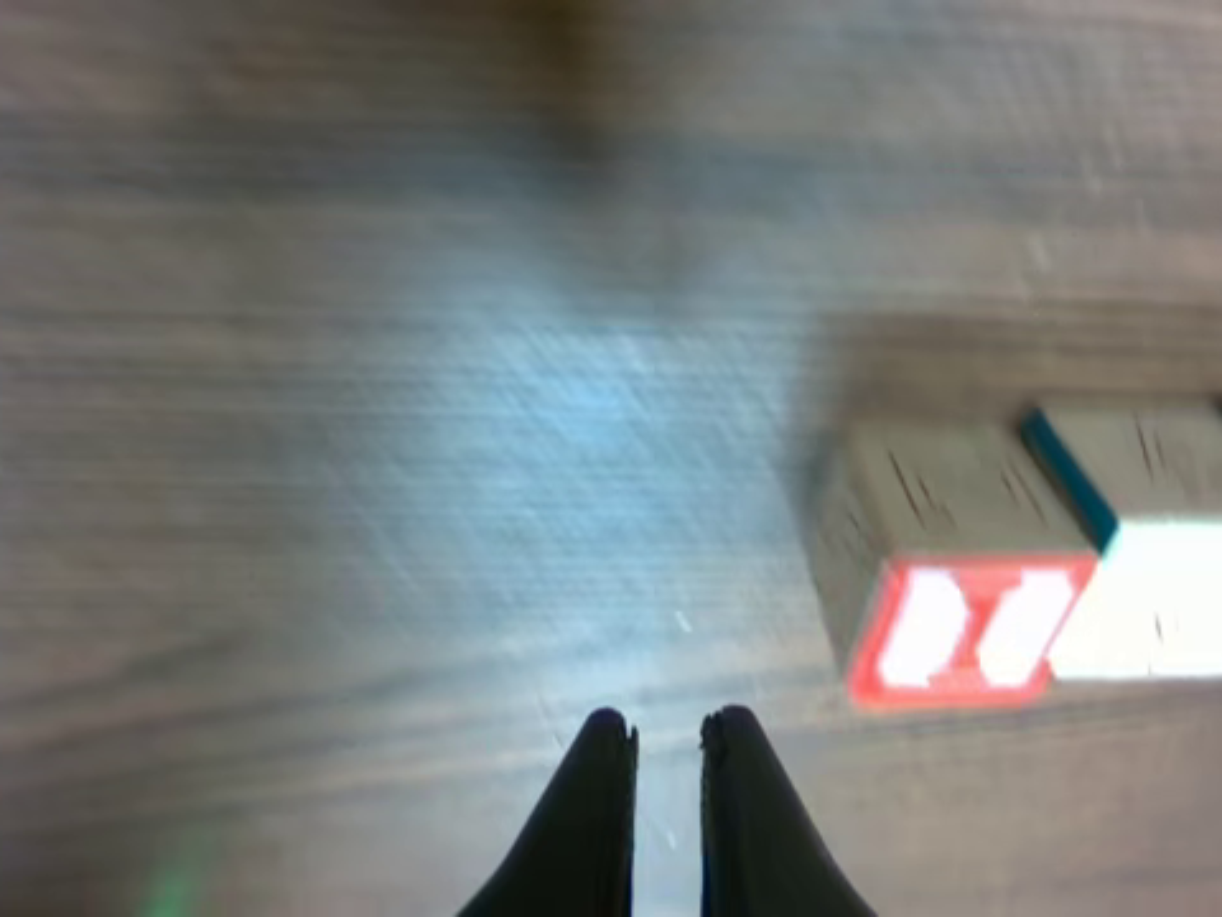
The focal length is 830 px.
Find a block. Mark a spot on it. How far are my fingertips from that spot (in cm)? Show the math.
Where the fingertips would meet: at (648, 753), depth ≈ 9.5 cm
Block: at (1210, 533), depth ≈ 10.5 cm
Forward = object depth − fingertip depth = 10.5 − 9.5 = 1.0 cm
Right of the fingertips ≈ 7.2 cm
Down from the fingertips ≈ -2.4 cm
Distance = √(forward² + right² + down²) = √(1.0² + 7.2² + (-2.4)²) = 7.7 cm
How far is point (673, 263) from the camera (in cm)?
10.9
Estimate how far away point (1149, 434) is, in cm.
12.4
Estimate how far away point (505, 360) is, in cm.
11.7
